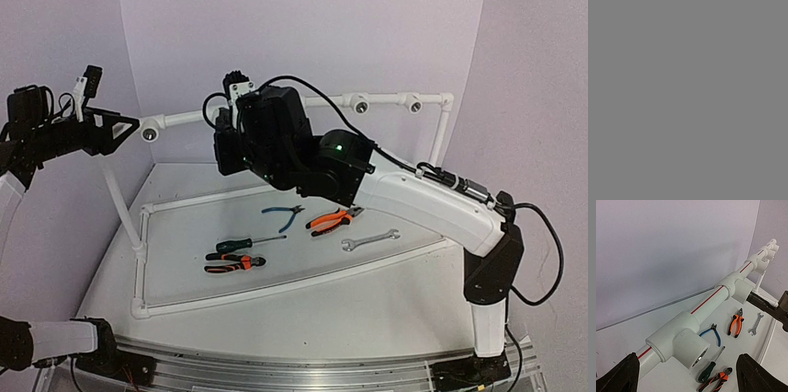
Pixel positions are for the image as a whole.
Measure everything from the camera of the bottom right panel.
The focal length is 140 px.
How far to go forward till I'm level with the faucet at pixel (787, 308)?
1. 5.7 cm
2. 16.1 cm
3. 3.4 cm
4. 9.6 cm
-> 4
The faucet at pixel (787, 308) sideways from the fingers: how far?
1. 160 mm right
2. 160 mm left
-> 1
